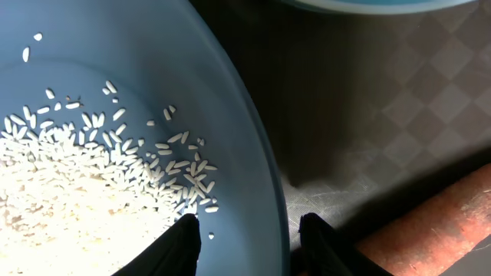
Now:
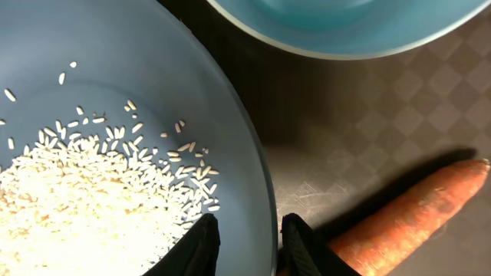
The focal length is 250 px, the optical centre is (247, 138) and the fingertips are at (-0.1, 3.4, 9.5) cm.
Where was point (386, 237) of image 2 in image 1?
[419, 249]
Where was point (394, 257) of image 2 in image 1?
[429, 273]
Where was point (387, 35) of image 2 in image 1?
out of view
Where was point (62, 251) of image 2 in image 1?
[38, 255]
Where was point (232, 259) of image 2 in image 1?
[231, 267]
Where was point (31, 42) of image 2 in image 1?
out of view
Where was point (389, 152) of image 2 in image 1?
[423, 143]
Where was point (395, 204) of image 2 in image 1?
[430, 207]
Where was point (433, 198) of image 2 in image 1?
[481, 201]
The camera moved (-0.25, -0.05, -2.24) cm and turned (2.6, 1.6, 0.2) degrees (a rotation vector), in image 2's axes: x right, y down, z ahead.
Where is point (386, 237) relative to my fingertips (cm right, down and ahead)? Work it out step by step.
Match in image 1: (419, 249)
Lens distortion: small
With the camera's turn undone = (419, 249) rotated by (-2.6, -1.6, -0.2) degrees = (413, 260)
Shift in x = 413 − 386 = 27 px
Pixels from centre = 413 − 247 = 166 px
Depth = (focal length × move right − pixels from centre × move ahead) / shift = (250 × (-0.25) − 166 × (-2.24)) / 27 = (-62.5 − (-371.84)) / 27 = 309.34 / 27 = 11.5 cm
Right of the camera = (x − centre x) × depth / focal length = (386 − 247) × 11.5 / 250 = 6.4 cm
Down from the camera = (y − centre y) × depth / focal length = (237 − 138) × 11.5 / 250 = 4.6 cm
From the fingertips = (right, down, depth) − fingertips = (6.4, 4.6, 11.5) − (-0.1, 3.4, 9.5) = (6.5, 1.2, 2.0) cm
If I closed now, would that point be between the fingertips? no
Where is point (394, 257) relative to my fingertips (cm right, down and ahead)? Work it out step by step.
Match in image 1: (429, 273)
Lens distortion: small
With the camera's turn undone = (429, 273) rotated by (-2.6, -1.6, -0.2) degrees = (423, 284)
Shift in x = 423 − 394 = 29 px
Pixels from centre = 423 − 247 = 176 px
Depth = (focal length × move right − pixels from centre × move ahead) / shift = (250 × (-0.25) − 176 × (-2.24)) / 29 = (-62.5 − (-394.24)) / 29 = 331.74 / 29 = 11.4 cm
Right of the camera = (x − centre x) × depth / focal length = (394 − 247) × 11.4 / 250 = 6.7 cm
Down from the camera = (y − centre y) × depth / focal length = (257 − 138) × 11.4 / 250 = 5.4 cm
From the fingertips = (right, down, depth) − fingertips = (6.7, 5.4, 11.4) − (-0.1, 3.4, 9.5) = (6.8, 2.0, 1.9) cm
If I closed now, would that point be between the fingertips? no
